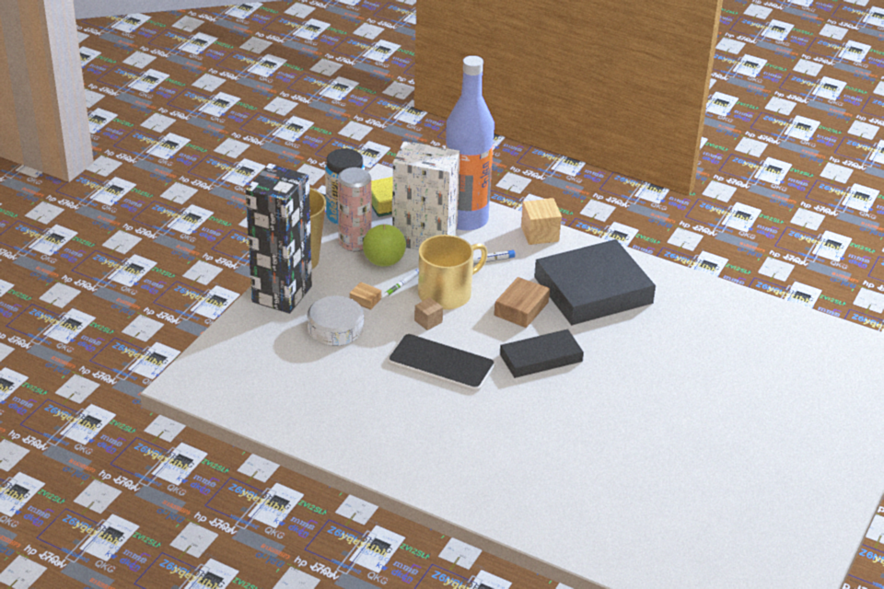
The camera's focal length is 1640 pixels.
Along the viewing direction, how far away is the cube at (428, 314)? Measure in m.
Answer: About 2.49 m.
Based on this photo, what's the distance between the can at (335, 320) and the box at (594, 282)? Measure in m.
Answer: About 0.41 m.
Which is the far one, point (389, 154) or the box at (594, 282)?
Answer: Point (389, 154).
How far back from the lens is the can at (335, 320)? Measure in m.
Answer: About 2.47 m.
